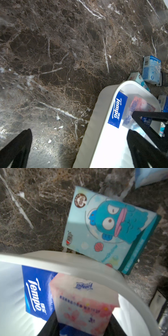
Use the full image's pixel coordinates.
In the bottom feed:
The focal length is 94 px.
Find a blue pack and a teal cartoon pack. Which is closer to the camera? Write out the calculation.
Blue pack: at (36, 293), depth ≈ 11.1 cm
Teal cartoon pack: at (107, 229), depth ≈ 8.0 cm
Depths: 8.0 < 11.1
Closer to the camera: teal cartoon pack
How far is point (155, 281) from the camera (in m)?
0.11
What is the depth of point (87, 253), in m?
0.09
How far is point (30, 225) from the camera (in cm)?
13.4
